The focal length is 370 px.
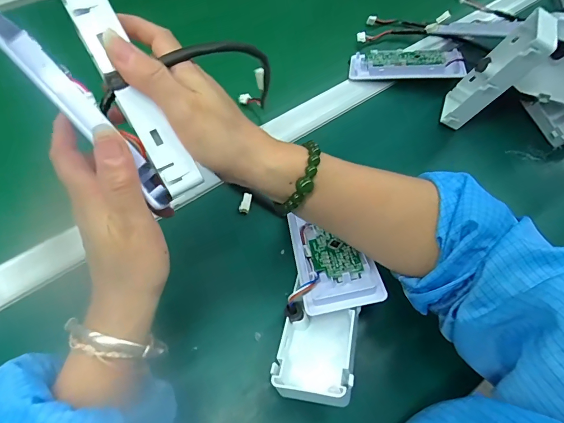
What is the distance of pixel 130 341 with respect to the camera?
0.215 m

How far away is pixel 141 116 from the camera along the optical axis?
0.217 meters

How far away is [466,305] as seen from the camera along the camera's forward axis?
23.8 cm

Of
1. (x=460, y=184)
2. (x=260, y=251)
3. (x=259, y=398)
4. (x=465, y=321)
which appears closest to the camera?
(x=465, y=321)

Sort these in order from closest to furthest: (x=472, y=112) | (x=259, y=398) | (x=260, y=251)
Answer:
1. (x=259, y=398)
2. (x=260, y=251)
3. (x=472, y=112)

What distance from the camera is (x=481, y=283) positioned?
232mm

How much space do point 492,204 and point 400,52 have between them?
322 mm

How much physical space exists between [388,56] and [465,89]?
11.0cm

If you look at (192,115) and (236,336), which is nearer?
(192,115)

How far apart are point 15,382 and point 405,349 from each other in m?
0.279

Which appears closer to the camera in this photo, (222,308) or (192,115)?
(192,115)

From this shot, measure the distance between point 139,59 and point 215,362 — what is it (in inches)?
9.53

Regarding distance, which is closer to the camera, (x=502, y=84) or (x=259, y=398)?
(x=259, y=398)

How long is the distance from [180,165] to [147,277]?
0.225ft

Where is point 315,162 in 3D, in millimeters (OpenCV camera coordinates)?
(21, -32, 235)

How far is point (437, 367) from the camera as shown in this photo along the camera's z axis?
312mm

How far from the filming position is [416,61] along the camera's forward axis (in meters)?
0.473

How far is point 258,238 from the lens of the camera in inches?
14.60

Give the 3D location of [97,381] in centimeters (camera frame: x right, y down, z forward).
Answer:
(-10.4, 9.5, 20.9)

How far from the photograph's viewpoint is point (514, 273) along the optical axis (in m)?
0.226

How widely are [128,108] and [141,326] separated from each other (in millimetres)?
128

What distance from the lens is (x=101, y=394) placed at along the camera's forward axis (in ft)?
0.686

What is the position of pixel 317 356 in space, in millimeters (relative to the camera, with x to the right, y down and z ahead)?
(28, 115, 292)
